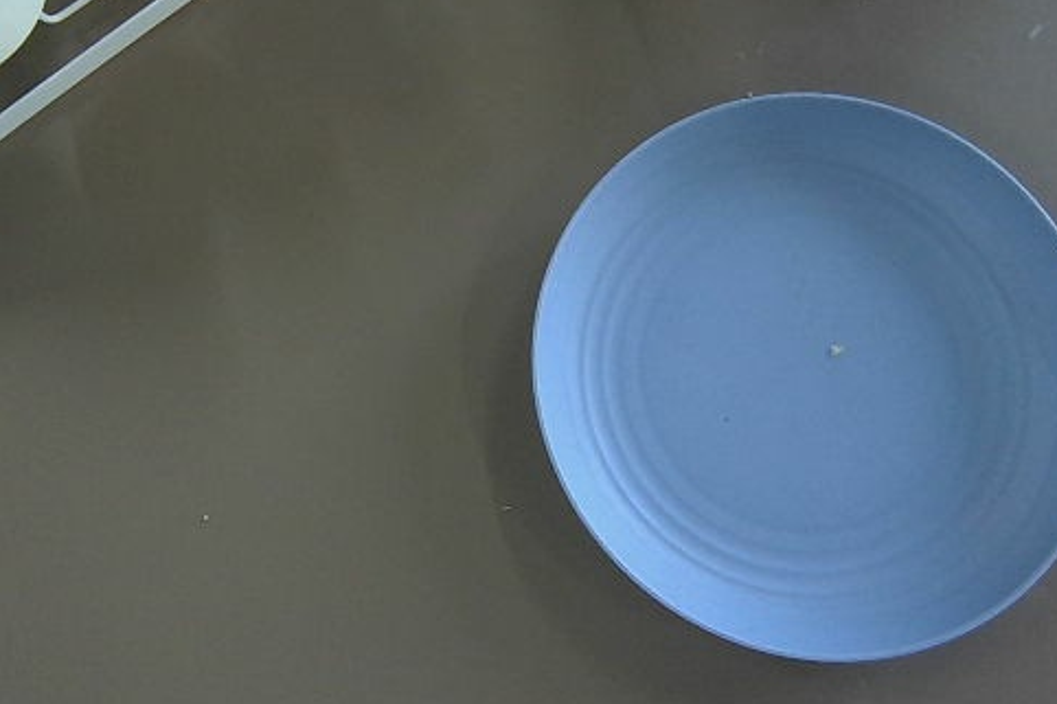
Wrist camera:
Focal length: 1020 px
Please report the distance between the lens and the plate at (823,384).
16.7 inches

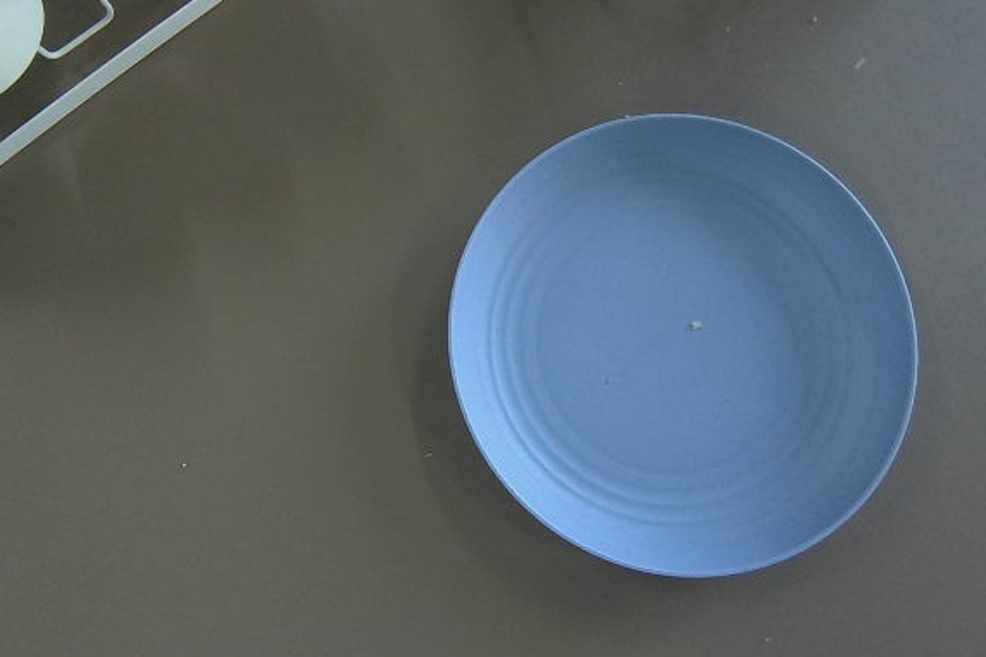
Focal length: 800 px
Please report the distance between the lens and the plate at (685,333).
16.2 inches

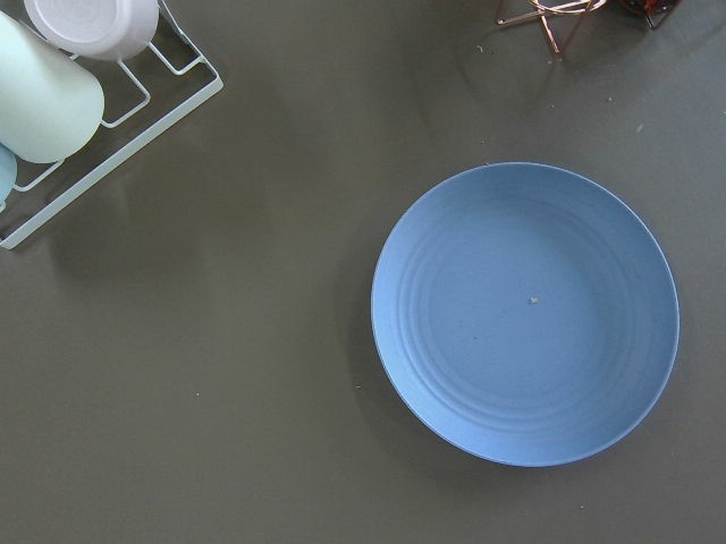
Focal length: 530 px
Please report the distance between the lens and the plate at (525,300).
16.3 inches

